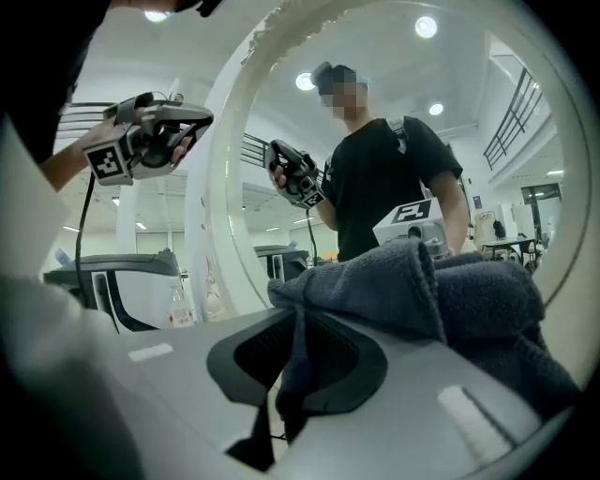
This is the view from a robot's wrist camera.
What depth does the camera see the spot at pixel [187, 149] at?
Approximately 17.1 cm

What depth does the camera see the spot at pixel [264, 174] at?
Approximately 300.1 cm

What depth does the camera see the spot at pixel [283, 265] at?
Approximately 93.5 cm

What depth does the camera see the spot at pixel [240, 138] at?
Approximately 28.0 cm

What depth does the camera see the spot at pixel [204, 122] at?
Approximately 15.7 cm

